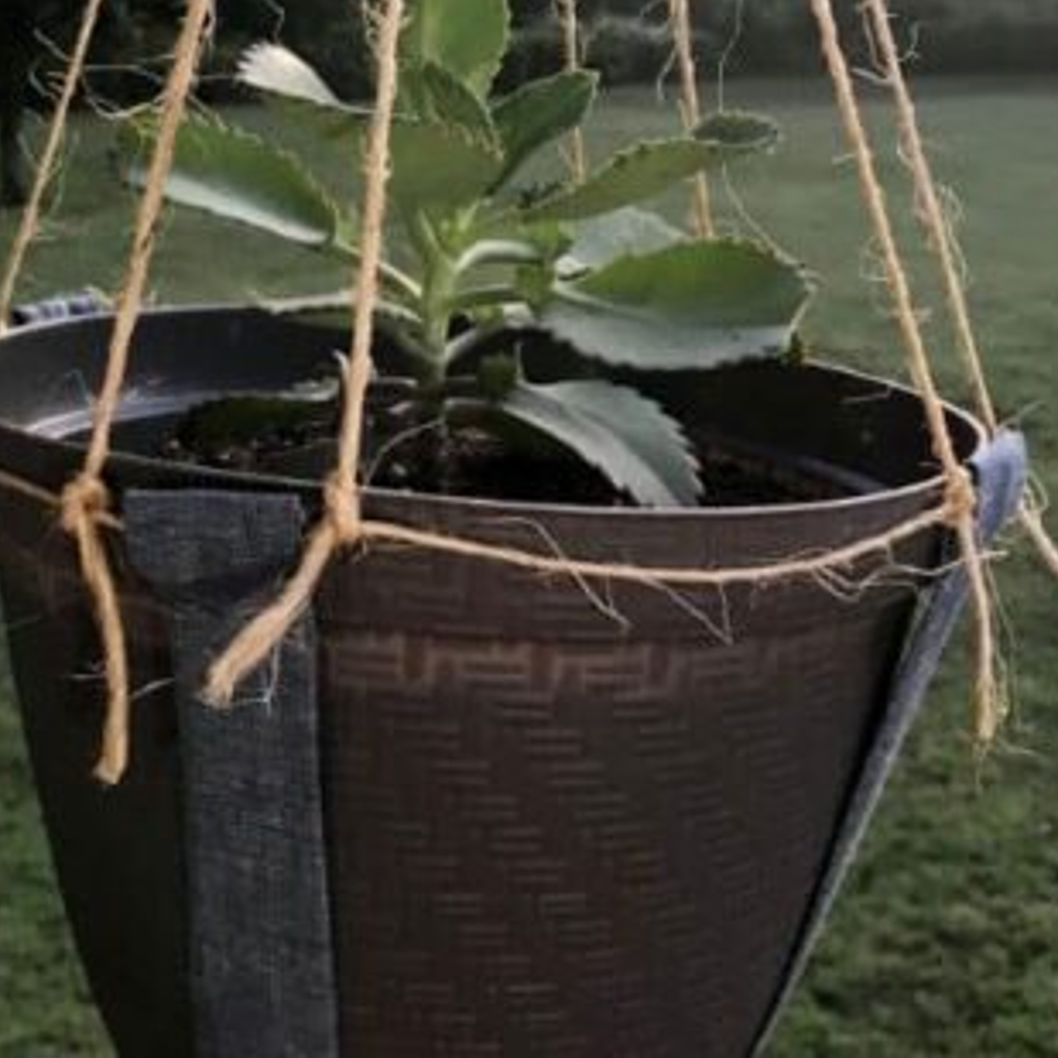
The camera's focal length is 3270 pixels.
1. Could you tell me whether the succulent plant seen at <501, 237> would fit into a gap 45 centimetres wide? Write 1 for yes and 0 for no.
1
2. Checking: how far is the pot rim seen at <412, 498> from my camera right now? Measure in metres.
0.876 metres
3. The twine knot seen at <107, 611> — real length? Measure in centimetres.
8.4 centimetres
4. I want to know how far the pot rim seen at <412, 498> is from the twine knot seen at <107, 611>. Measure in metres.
0.091 metres
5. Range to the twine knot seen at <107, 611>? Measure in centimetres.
89.5 centimetres
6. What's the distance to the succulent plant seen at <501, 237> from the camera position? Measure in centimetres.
104.9 centimetres
